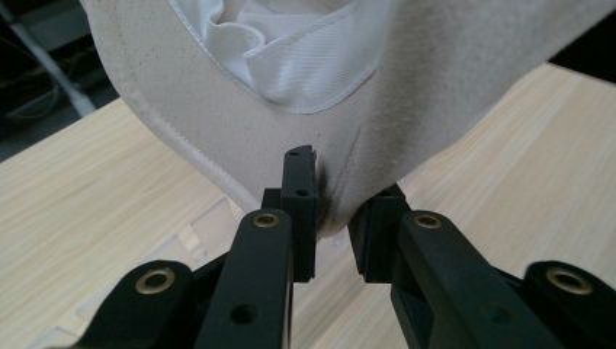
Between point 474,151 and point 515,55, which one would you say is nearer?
point 515,55

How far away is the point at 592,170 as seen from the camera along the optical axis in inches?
11.08

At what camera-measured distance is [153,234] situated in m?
0.276

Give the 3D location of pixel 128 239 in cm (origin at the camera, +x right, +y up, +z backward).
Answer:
(-15.8, -5.6, -27.5)

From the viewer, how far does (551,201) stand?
10.48 inches

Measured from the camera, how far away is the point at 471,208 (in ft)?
0.880

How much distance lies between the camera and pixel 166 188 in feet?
1.001

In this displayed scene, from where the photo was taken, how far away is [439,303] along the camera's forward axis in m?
0.058

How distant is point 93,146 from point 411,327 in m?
0.389

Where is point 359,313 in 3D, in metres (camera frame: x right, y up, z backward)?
(0.037, -0.099, -0.225)

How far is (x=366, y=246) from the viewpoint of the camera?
0.288 ft

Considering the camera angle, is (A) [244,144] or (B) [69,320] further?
(B) [69,320]

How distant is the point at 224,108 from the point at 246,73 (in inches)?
0.89

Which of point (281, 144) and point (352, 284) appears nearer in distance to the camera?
point (281, 144)

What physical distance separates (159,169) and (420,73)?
311mm

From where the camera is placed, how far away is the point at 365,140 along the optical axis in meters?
0.075
